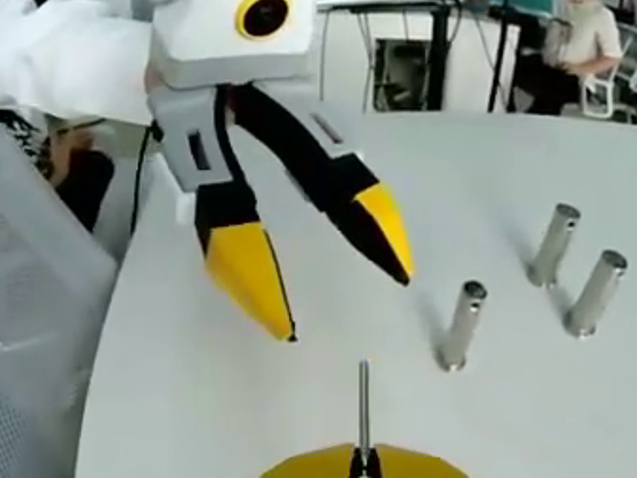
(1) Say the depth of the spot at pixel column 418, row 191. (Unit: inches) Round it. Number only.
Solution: 15
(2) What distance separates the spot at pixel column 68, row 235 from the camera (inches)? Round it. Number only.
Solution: 11
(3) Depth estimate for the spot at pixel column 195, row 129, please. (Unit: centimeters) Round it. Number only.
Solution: 17
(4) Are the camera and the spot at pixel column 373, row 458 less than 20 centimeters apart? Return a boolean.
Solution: True
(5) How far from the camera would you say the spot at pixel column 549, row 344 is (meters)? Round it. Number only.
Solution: 0.23
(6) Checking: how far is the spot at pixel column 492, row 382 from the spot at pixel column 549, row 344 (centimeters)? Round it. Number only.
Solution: 5
